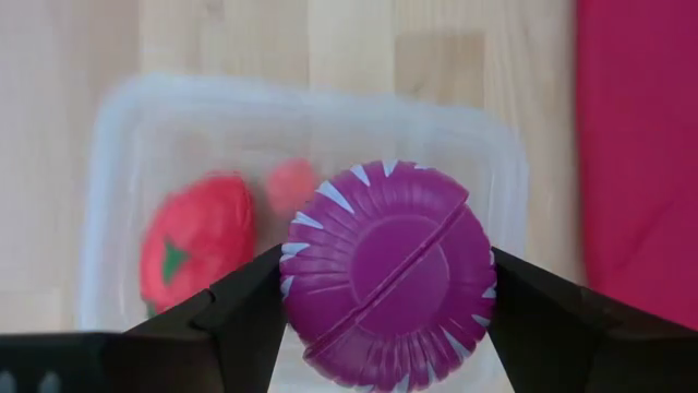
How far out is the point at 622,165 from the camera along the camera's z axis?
0.610 feet

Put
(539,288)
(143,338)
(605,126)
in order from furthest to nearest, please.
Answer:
1. (605,126)
2. (539,288)
3. (143,338)

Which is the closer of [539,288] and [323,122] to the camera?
[539,288]

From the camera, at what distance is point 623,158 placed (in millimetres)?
186

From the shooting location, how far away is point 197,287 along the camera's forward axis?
14.4cm

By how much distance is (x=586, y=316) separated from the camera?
0.202 ft

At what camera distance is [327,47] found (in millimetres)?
191

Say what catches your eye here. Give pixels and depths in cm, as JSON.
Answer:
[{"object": "red strawberry", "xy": [196, 236], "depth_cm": 14.6}]

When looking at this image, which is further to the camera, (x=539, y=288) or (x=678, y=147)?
(x=678, y=147)

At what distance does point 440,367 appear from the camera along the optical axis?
0.252ft

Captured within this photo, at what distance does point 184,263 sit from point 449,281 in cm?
11.1

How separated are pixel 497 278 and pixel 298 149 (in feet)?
0.43

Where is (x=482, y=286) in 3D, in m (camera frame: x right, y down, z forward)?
(0.030, 0.020, 0.080)

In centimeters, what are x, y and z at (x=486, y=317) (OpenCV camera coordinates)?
(3.1, 2.7, 8.0)

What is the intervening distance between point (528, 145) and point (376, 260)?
150 millimetres

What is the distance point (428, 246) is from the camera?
78 mm

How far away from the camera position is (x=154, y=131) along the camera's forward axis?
0.19m

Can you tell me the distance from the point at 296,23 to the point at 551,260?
7.43 inches
